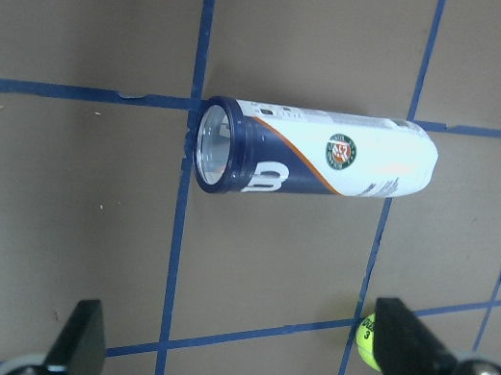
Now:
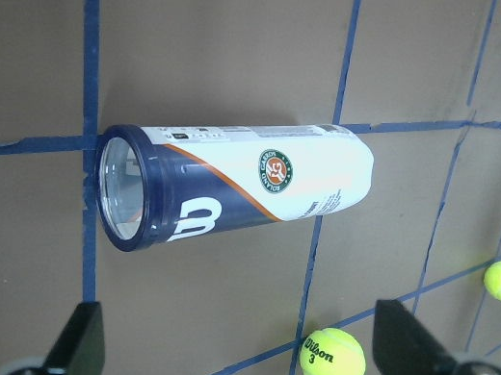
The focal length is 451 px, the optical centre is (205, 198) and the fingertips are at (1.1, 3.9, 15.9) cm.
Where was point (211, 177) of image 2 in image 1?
[284, 147]
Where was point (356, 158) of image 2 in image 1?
[420, 153]
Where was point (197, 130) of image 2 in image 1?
[281, 108]
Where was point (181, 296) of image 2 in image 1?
[251, 250]
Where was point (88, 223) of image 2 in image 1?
[184, 169]
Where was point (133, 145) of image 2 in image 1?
[227, 111]
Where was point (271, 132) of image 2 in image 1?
[345, 119]
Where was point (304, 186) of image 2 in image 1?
[365, 168]
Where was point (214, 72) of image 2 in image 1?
[301, 64]
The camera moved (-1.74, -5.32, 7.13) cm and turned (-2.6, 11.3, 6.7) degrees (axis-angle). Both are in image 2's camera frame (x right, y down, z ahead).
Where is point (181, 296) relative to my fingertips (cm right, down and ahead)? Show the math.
In image 1: (251, 250)
Lens distortion: small
Corrected for the turn = (251, 250) rotated by (2.6, -11.3, -6.7) degrees = (166, 229)
Shift in y = 229 - 296 = -67 px
Pixels from centre = 229 - 198 = 31 px
Depth = (focal length · move down - pixels from centre · move ahead) / shift = (451 · (-5.32) - 31 · 7.13) / (-67) = (-2399.32 - 221.03) / (-67) = -2620.35 / (-67) = 39.1 cm
Right of the camera = (x - centre x) · depth / focal length = (181 - 205) · 39.1 / 451 = -2.1 cm
Down from the camera = (y - centre y) · depth / focal length = (296 - 198) · 39.1 / 451 = 8.5 cm
From the fingertips = (right, down, depth) - fingertips = (-2.1, 8.5, 39.1) - (1.1, 3.9, 15.9) = (-3.2, 4.6, 23.2) cm
Would closing now pinch that exact spot? no
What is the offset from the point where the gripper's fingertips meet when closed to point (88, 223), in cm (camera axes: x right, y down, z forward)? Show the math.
In image 1: (184, 169)
Lens distortion: small
Corrected for the turn = (184, 169) rotated by (2.6, -11.3, -6.7) degrees = (88, 155)
Shift in y = 155 - 223 = -68 px
Pixels from centre = 155 - 198 = -43 px
Depth = (focal length · move down - pixels from centre · move ahead) / shift = (451 · (-5.32) - (-43) · 7.13) / (-68) = (-2399.32 - (-306.59)) / (-68) = -2092.73 / (-68) = 30.8 cm
Right of the camera = (x - centre x) · depth / focal length = (88 - 205) · 30.8 / 451 = -8.0 cm
Down from the camera = (y - centre y) · depth / focal length = (223 - 198) · 30.8 / 451 = 1.7 cm
From the fingertips = (right, down, depth) - fingertips = (-8.0, 1.7, 30.8) - (1.1, 3.9, 15.9) = (-9.1, -2.2, 14.9) cm
Would closing now pinch that exact spot? no
